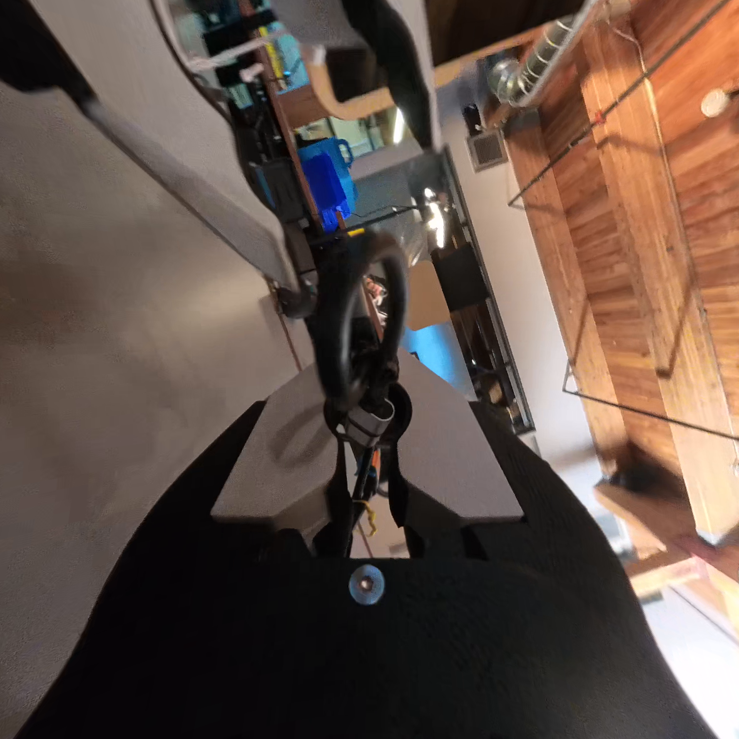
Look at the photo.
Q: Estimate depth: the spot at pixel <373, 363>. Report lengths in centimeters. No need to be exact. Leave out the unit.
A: 9
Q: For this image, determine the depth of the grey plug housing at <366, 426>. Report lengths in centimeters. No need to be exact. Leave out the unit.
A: 10
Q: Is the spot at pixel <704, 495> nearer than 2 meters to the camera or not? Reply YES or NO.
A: NO.
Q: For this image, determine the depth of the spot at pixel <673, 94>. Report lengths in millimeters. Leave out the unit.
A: 2227
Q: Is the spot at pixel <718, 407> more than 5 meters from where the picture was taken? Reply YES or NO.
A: NO.
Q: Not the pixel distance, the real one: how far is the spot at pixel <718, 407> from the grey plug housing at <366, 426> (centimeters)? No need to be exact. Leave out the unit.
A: 388
